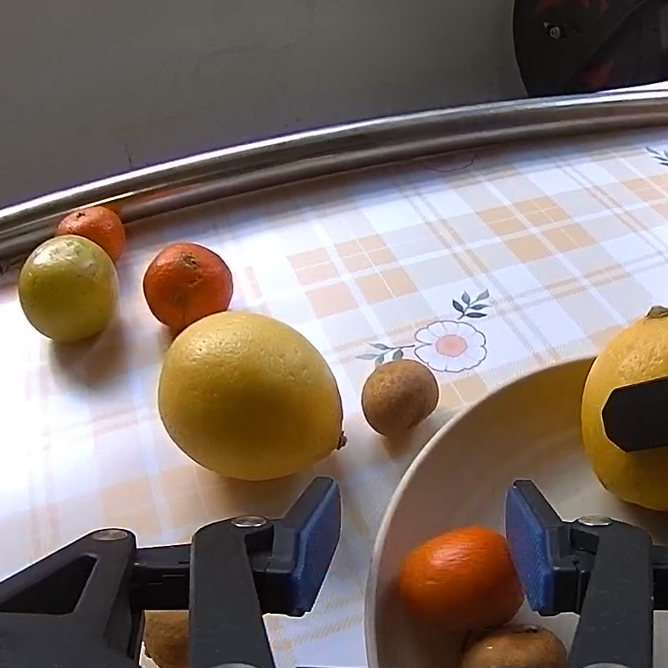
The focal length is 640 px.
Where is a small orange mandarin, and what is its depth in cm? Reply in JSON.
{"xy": [459, 576], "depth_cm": 15.1}
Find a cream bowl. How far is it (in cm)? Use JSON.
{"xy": [424, 492], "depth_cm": 19.0}
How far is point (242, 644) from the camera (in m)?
0.066
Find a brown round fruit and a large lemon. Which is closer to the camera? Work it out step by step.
Brown round fruit: pixel (400, 396), depth ≈ 22.2 cm
Large lemon: pixel (247, 396), depth ≈ 18.6 cm
Depths: 18.6 < 22.2
Answer: large lemon
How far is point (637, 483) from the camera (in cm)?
18.9
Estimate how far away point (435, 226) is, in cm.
33.1
